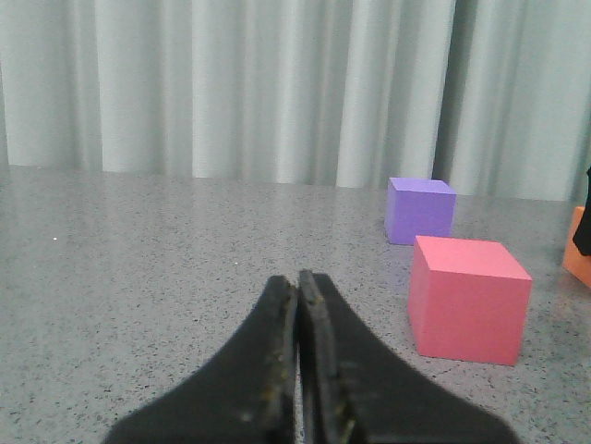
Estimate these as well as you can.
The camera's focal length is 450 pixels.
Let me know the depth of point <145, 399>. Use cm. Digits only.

24.4

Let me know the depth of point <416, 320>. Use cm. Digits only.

31.1

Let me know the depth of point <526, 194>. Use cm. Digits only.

72.1

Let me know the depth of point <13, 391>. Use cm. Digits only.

24.4

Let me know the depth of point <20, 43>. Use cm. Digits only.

67.9

